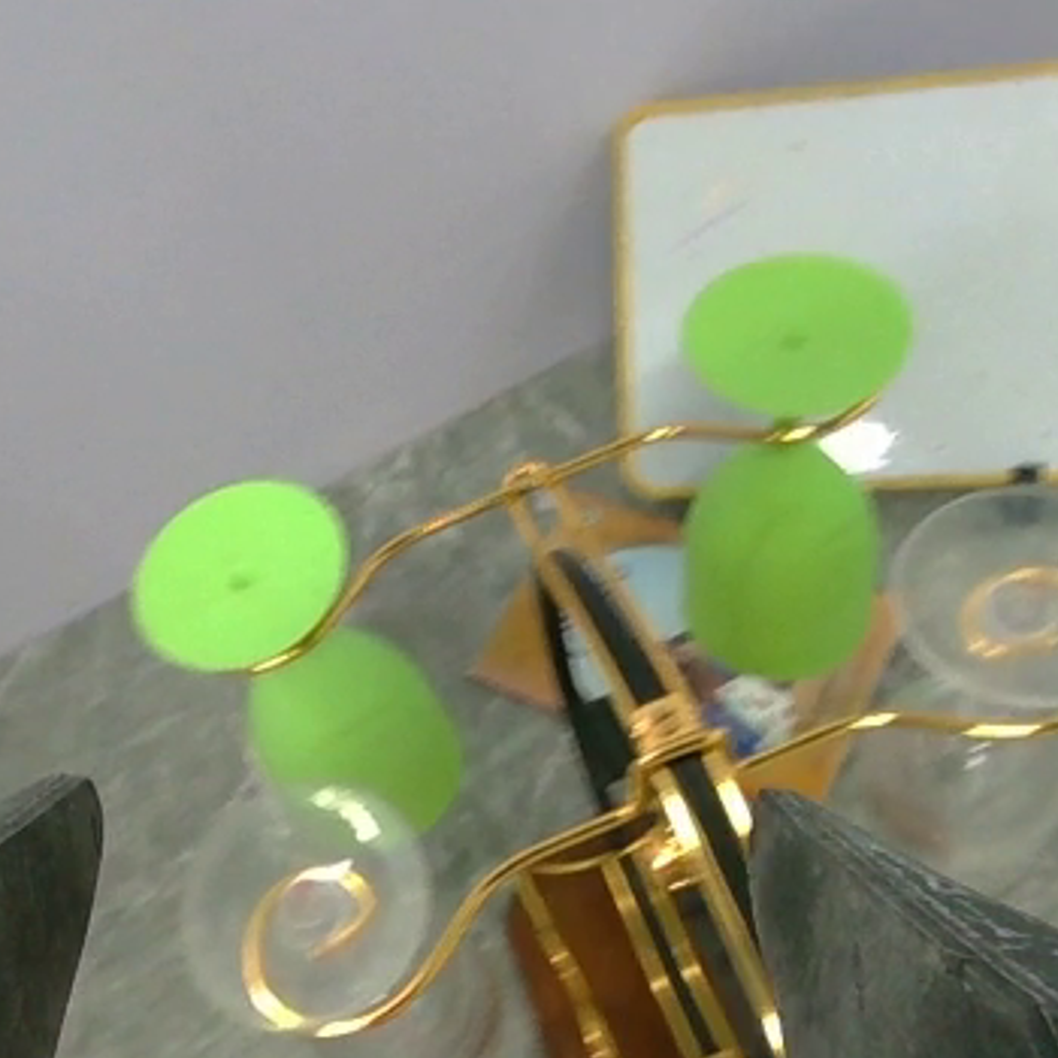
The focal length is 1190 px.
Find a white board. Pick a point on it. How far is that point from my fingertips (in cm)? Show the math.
Where the fingertips would meet: at (441, 813), depth ≈ 14.9 cm
White board: at (1035, 204), depth ≈ 60.4 cm
Forward = object depth − fingertip depth = 60.4 − 14.9 = 45.5 cm
Right of the fingertips ≈ 30.9 cm
Down from the fingertips ≈ -25.6 cm
Distance = √(forward² + right² + down²) = √(45.5² + 30.9² + (-25.6)²) = 60.7 cm
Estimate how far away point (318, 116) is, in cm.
55.8
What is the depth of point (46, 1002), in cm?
13.1
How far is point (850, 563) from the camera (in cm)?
46.8
